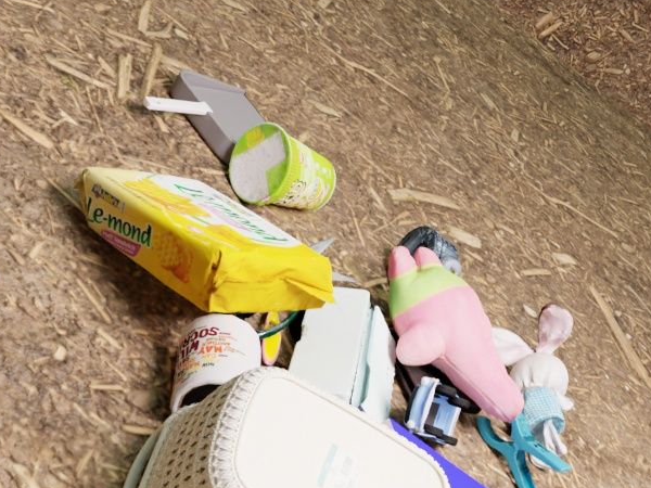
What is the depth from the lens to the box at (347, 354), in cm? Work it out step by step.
Edge pixels: (368, 291), (368, 415)
Actual size parallel to the image plane ≈ 12.9 cm
Size in pixels = 415 - 291 = 124 px
Focal length ≈ 1000 px
Distance = focal length * actual size / size in pixels = 1000 * 12.9 / 124 = 104.0 cm
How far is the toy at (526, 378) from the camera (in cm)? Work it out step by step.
Edge pixels: (505, 329), (560, 457)
Actual size parallel to the image plane ≈ 17.5 cm
Size in pixels = sqrt((560 - 505)^2 + (457 - 329)^2) = 139 px
Distance = focal length * actual size / size in pixels = 1000 * 17.5 / 139 = 125.9 cm
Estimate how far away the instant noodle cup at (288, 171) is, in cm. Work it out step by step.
Edge pixels: (227, 169), (335, 170)
Actual size parallel to the image plane ≈ 13.2 cm
Size in pixels = sqrt((335 - 227)^2 + (170 - 169)^2) = 108 px
Distance = focal length * actual size / size in pixels = 1000 * 13.2 / 108 = 122.2 cm
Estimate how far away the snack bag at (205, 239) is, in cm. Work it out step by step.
Edge pixels: (88, 167), (316, 307)
Actual size parallel to the image plane ≈ 25.9 cm
Size in pixels = sqrt((316 - 88)^2 + (307 - 167)^2) = 268 px
Distance = focal length * actual size / size in pixels = 1000 * 25.9 / 268 = 96.6 cm
